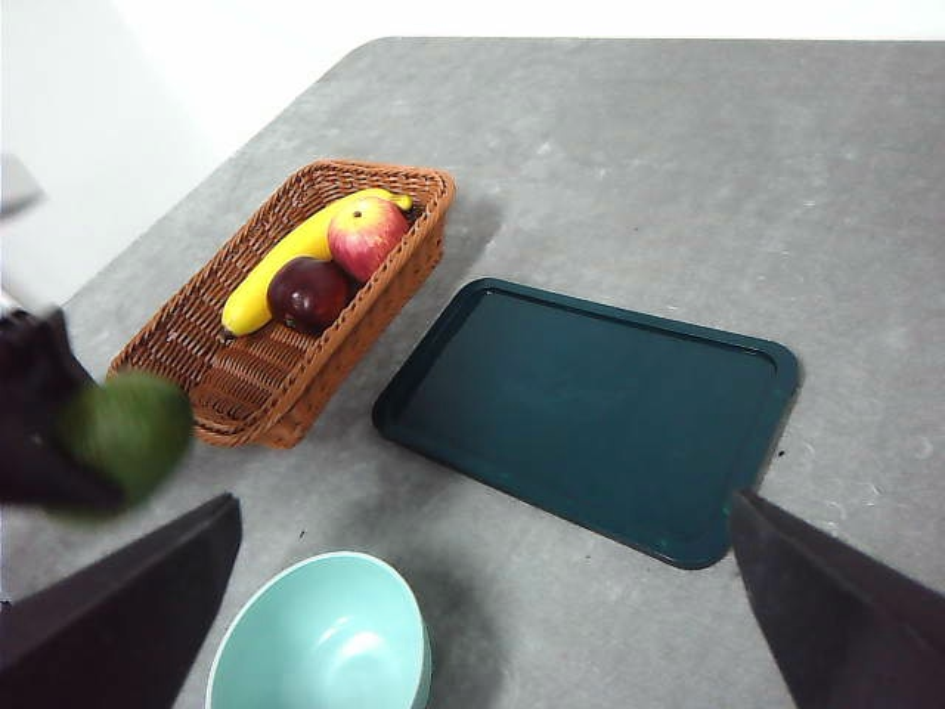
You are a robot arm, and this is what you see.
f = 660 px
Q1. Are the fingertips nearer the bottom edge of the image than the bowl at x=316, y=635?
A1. no

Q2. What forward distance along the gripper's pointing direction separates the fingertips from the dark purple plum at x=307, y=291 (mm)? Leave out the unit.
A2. 405

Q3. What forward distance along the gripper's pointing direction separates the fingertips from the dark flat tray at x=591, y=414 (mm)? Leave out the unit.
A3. 297

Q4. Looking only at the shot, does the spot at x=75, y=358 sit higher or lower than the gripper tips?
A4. higher

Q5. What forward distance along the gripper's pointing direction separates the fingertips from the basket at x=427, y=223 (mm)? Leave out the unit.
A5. 434

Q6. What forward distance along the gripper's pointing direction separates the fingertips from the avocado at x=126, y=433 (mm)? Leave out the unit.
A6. 146

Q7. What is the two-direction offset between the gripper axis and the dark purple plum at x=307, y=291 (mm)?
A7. 140 left and 74 down

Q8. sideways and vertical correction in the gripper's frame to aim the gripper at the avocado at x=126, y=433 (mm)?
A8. 151 left and 61 down

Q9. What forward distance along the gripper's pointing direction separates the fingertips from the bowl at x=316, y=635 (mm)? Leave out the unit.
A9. 199

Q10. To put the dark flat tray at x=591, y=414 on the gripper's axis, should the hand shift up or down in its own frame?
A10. down

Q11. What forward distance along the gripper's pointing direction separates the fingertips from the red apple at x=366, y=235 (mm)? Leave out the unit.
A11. 430

